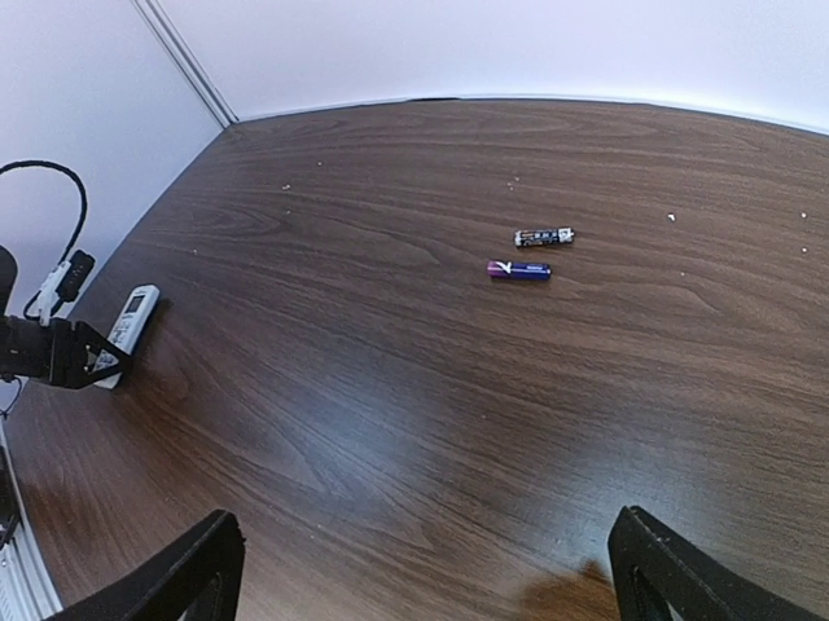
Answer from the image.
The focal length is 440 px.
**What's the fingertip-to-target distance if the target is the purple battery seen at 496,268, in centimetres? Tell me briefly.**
From the fingertips, the distance to the purple battery seen at 496,268 comes to 23.1 cm.

